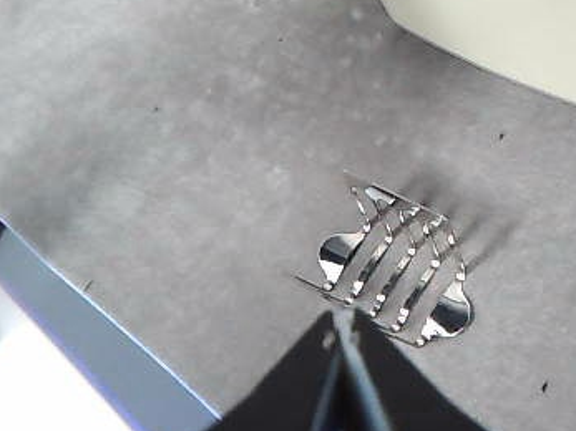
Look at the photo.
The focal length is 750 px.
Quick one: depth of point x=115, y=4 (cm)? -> 71.6 cm
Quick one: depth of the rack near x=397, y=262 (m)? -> 0.476 m
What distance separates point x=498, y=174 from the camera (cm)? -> 46.8 cm
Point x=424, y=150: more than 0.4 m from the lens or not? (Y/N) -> Y
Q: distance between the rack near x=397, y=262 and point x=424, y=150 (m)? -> 0.082 m
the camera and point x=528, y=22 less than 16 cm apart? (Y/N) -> N
